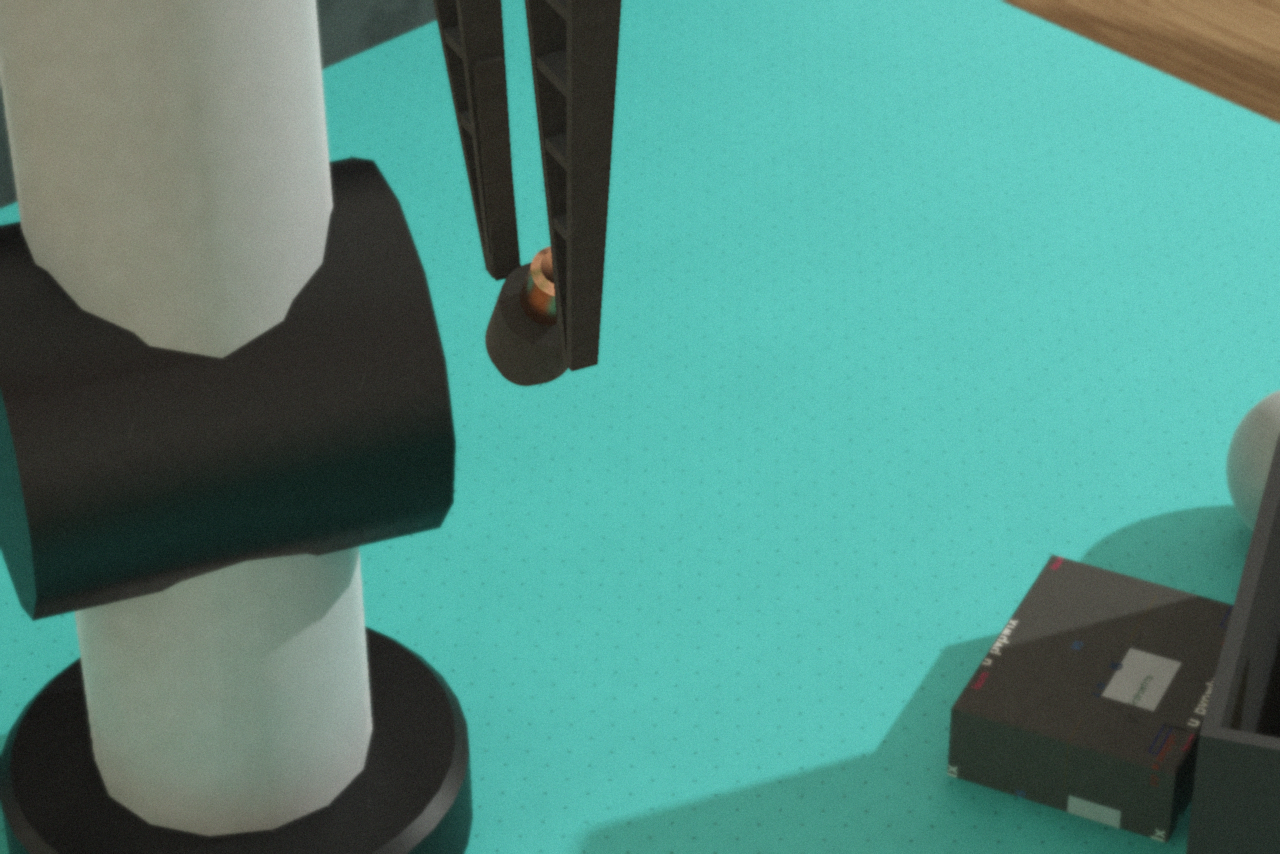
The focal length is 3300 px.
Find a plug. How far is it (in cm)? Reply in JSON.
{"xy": [526, 325], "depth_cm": 55.4}
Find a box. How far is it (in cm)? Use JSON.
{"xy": [1094, 698], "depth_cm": 101.3}
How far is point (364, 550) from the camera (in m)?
1.126
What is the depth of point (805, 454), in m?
1.170
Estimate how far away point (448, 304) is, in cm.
125.3
